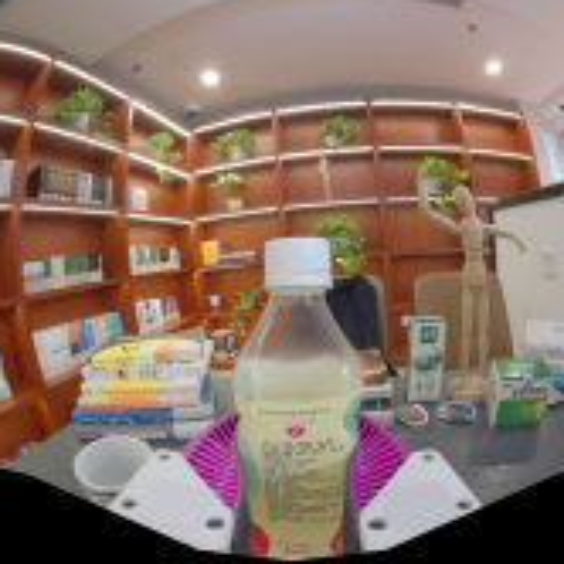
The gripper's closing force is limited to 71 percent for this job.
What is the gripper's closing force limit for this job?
71 percent

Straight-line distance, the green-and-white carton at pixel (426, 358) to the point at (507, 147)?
They're about 2.90 metres apart.

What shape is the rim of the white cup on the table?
The rim of the cup is round.

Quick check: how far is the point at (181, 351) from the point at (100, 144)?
1.60 metres or so.

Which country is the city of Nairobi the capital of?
Nairobi is the capital of Kenya.

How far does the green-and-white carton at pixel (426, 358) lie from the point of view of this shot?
That's 0.39 metres.

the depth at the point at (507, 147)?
It's about 1.99 metres away.

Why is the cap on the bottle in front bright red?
The cap on that bottle is actually white, not red.

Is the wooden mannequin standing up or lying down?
The wooden mannequin is standing upright.

